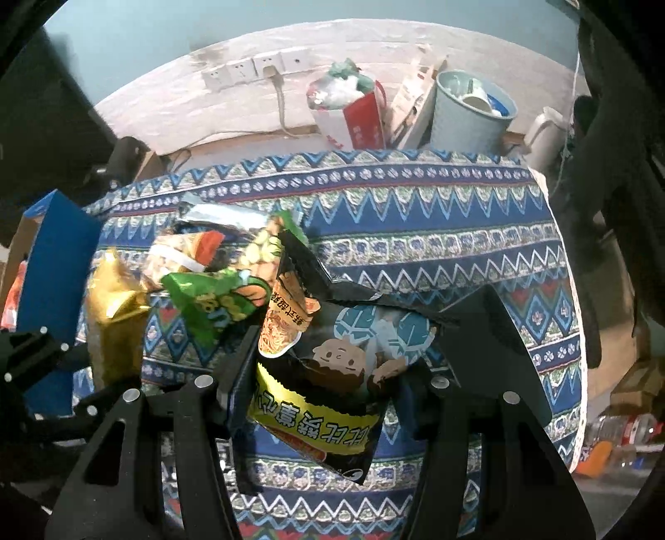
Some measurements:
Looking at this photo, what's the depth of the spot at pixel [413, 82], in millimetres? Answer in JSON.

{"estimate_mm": 533}

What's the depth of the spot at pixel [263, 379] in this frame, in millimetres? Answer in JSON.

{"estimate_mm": 84}

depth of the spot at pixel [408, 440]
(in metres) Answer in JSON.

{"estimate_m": 0.17}

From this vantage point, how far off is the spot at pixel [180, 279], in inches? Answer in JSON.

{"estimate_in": 7}

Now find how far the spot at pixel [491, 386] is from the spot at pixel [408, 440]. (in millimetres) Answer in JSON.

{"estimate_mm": 83}

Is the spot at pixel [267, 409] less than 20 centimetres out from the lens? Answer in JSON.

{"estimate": true}

